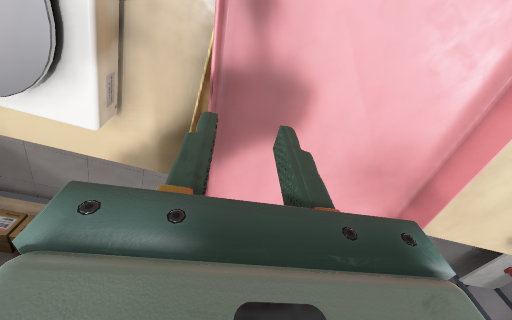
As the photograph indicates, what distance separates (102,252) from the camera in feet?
0.158

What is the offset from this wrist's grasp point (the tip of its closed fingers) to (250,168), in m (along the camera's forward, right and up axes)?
(0.164, -0.002, -0.031)

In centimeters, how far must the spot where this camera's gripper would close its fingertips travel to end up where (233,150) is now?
14.6

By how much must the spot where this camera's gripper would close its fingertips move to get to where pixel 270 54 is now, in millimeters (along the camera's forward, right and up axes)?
(76, 21, 90)

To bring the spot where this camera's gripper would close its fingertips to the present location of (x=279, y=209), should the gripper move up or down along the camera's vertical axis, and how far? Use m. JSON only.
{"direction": "down", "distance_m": 0.034}

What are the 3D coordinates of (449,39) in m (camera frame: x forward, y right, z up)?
(0.228, 0.200, 0.124)

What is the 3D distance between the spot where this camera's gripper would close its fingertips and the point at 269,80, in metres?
0.117

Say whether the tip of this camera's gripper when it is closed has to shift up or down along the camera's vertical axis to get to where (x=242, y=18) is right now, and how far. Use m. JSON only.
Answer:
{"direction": "up", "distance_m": 0.114}

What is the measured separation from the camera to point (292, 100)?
10.17 inches

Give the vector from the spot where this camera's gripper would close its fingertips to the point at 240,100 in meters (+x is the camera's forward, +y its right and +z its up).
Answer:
(0.104, -0.012, 0.050)

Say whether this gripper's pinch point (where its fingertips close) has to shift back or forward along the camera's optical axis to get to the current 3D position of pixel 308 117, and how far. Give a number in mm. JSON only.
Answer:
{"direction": "forward", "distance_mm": 121}

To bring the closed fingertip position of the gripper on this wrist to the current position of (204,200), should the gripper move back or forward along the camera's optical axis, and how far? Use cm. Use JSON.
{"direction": "back", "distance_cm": 8.7}

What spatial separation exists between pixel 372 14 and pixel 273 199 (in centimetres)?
26.2

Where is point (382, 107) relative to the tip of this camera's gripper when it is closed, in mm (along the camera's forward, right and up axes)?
(118, 161, 45)

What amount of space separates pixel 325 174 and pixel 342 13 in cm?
20.1

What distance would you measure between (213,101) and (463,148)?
33.5cm

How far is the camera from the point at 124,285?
0.042m

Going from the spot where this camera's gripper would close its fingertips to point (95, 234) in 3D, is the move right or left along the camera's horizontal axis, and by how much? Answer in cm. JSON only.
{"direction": "left", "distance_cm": 3.0}

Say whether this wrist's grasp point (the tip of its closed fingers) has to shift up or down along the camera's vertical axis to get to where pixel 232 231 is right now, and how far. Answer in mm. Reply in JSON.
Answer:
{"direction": "down", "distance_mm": 38}

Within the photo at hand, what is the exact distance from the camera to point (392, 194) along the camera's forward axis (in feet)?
1.188
